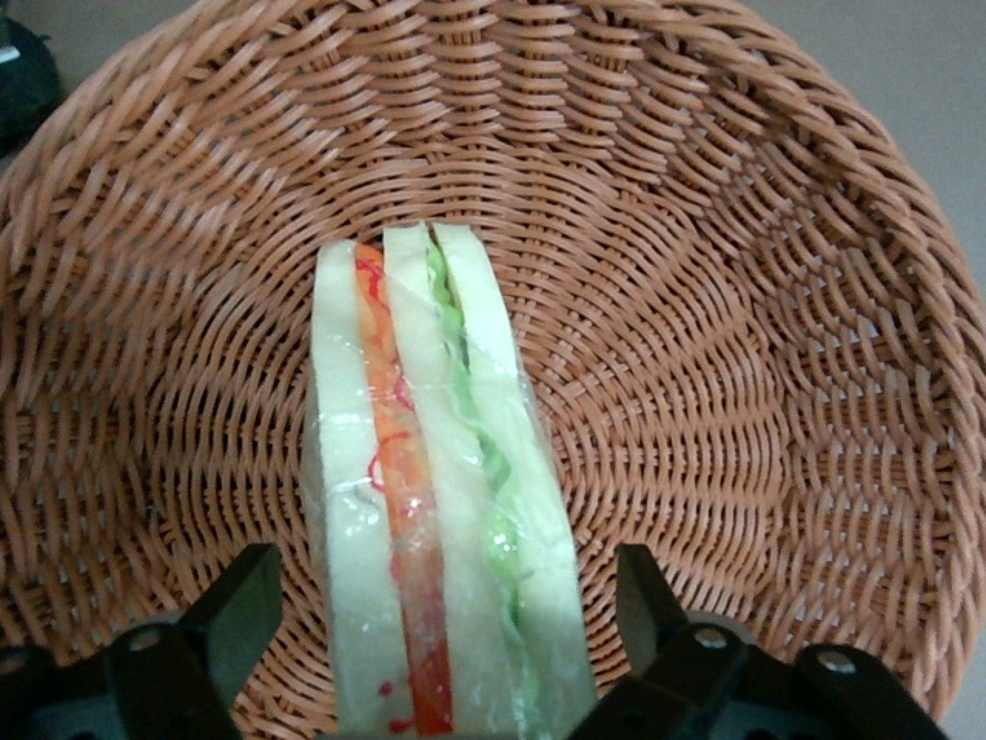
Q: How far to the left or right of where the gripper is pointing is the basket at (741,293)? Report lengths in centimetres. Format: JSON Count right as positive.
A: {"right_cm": 9.6}
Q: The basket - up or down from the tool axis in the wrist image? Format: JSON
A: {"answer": "up"}
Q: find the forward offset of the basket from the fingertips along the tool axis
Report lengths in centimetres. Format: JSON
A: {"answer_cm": 5.3}
